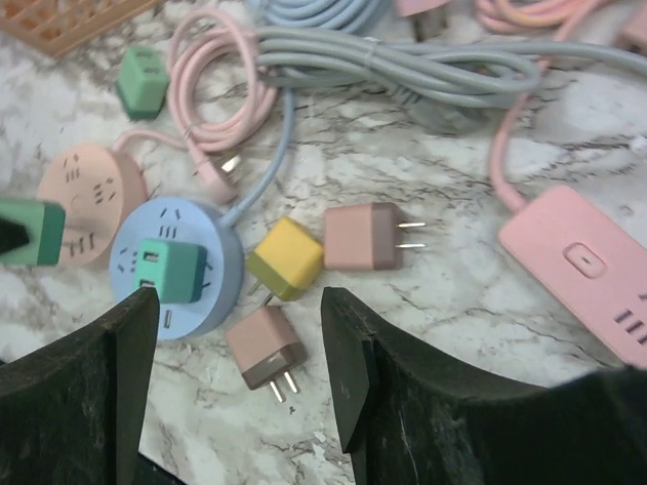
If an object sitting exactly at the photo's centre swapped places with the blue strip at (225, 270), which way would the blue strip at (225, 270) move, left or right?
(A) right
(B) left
(A) right
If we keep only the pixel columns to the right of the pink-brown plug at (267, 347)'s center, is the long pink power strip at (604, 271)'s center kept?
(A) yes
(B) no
(A) yes
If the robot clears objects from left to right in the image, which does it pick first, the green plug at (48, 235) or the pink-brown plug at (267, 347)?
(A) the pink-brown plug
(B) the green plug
(B) the green plug
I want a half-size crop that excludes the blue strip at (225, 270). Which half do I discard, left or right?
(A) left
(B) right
(A) left
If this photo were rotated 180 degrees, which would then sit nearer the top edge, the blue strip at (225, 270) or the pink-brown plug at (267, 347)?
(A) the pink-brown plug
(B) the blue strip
(A) the pink-brown plug
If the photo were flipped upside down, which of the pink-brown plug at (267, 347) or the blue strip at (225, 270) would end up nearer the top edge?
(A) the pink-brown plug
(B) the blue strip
(A) the pink-brown plug
